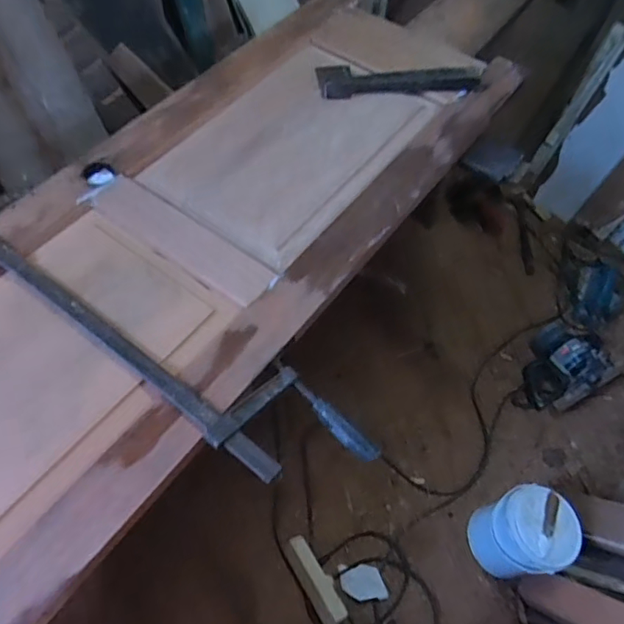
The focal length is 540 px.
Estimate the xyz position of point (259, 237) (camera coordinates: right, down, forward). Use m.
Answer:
(-0.090, -0.128, 0.929)

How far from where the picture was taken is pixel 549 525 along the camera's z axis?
1.220 meters

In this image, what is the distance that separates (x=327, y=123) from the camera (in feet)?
3.510

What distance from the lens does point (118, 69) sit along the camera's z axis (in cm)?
151.6

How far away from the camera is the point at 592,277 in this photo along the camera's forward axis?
1.804 m

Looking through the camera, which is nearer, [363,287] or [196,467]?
[196,467]

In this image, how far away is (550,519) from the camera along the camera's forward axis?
1.227m

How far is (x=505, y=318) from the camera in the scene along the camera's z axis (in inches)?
67.47

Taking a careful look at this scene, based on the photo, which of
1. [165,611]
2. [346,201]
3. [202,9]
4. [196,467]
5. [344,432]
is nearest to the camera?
[344,432]

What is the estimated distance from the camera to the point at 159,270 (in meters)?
0.886

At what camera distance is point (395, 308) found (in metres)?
1.715

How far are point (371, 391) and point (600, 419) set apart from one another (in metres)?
0.675

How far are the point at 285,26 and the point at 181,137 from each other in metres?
0.430

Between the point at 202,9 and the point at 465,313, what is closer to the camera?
the point at 202,9

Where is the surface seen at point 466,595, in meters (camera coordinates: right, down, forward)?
(0.368, 0.676, 1.292)

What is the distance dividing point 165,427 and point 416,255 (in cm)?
131.9

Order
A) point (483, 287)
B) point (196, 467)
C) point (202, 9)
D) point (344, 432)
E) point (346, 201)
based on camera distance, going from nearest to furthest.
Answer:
point (344, 432), point (346, 201), point (196, 467), point (202, 9), point (483, 287)

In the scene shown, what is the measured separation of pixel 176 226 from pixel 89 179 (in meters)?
0.199

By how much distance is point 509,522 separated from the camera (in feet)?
4.005

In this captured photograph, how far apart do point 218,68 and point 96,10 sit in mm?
577

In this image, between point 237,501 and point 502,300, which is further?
point 502,300

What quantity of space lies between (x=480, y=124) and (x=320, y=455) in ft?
2.955

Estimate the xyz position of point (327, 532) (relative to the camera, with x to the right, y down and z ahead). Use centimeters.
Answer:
(3.8, 55.7, 137.0)
